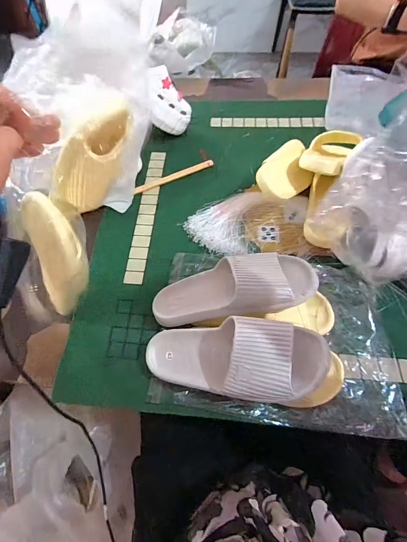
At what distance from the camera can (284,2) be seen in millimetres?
2137

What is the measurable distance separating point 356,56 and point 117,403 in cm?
127.9

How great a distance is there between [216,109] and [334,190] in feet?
1.644

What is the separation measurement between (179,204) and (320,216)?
11.76 inches

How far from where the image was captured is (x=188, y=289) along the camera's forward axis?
51.0 centimetres

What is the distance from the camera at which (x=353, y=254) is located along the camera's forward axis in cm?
55.6

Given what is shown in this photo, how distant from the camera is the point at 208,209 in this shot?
2.222ft

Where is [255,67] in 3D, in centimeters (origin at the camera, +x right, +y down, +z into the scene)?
(38.2, -158.5, 248.7)

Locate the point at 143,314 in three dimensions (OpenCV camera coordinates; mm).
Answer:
(-118, 85, 550)

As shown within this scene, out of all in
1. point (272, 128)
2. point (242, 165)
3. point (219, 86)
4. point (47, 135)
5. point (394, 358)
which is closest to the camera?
point (47, 135)

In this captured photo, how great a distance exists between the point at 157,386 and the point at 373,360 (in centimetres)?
35.5

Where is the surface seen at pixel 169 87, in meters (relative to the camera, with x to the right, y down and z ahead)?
(-0.089, -0.435, 0.733)

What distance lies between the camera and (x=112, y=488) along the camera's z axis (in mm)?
629

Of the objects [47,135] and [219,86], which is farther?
[219,86]

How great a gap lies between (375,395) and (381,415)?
0.096 ft

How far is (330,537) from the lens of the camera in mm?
285

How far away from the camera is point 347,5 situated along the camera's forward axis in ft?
2.932

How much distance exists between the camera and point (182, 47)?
107.7 cm

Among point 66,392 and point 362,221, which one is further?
point 362,221

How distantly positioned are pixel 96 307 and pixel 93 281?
0.060 metres

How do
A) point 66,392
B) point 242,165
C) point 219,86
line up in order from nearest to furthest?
point 66,392 → point 242,165 → point 219,86

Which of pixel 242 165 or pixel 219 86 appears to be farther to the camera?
pixel 219 86

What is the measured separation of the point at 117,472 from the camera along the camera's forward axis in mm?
654
